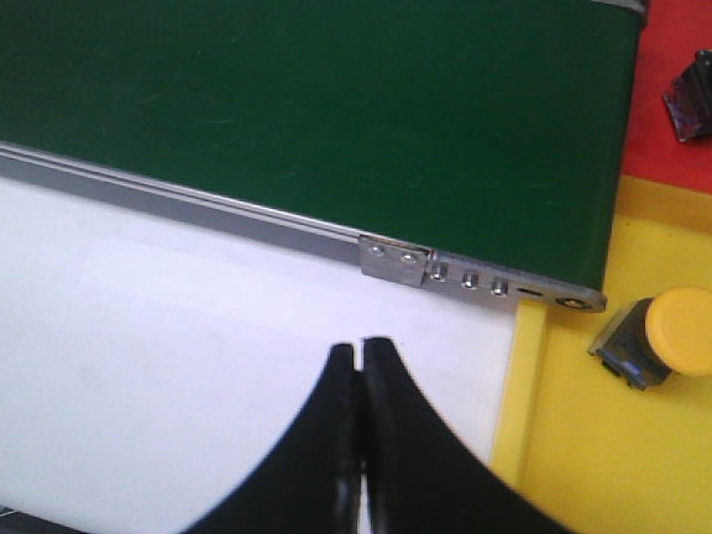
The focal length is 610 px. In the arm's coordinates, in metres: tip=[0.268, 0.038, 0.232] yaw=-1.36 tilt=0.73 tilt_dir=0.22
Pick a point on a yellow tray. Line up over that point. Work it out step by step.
Yellow tray: pixel (584, 436)
Spot straight below the gripper: (376, 436)
Error right in the image ~ 0.105 m
Error up in the image ~ -0.001 m
Image right, in the arm's axes = (cos(yaw), sin(yaw)) = (cos(-1.36), sin(-1.36)) = (0.209, -0.978)
Image up, in the arm's axes = (-sin(yaw), cos(yaw)) = (0.978, 0.209)
Move = error right * image right + error up * image up = 0.105 * (0.209, -0.978) + (-0.001) * (0.978, 0.209) = (0.021, -0.103) m
Target = tip + move = (0.268, 0.038) + (0.021, -0.103) = (0.289, -0.065) m
Length of the move = sqrt(0.021**2 + (-0.103)**2) = 0.105 m
Lined up already (within 0.02 m)? 0.105 >= 0.02, so no
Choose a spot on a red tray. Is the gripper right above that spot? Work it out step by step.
Red tray: pixel (695, 4)
Spot straight below the gripper: (376, 436)
Error right in the image ~ 0.213 m
Error up in the image ~ 0.260 m
Image right, in the arm's axes = (cos(yaw), sin(yaw)) = (cos(-1.36), sin(-1.36)) = (0.209, -0.978)
Image up, in the arm's axes = (-sin(yaw), cos(yaw)) = (0.978, 0.209)
Move = error right * image right + error up * image up = 0.213 * (0.209, -0.978) + 0.260 * (0.978, 0.209) = (0.299, -0.154) m
Target = tip + move = (0.268, 0.038) + (0.299, -0.154) = (0.567, -0.116) m
Length of the move = sqrt(0.299**2 + (-0.154)**2) = 0.336 m
Lined up (within 0.02 m)? 0.336 >= 0.02, so no
